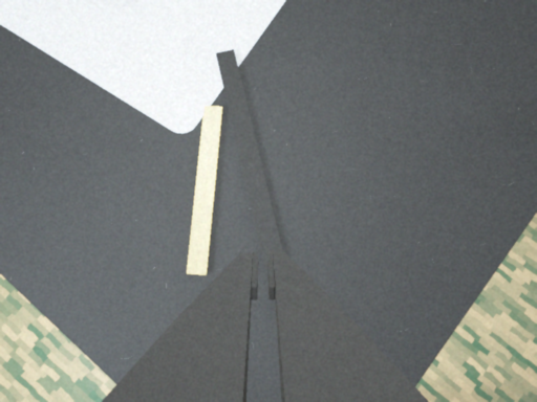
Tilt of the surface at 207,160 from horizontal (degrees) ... 0
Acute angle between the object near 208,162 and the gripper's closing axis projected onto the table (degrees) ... 86
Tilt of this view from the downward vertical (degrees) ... 11
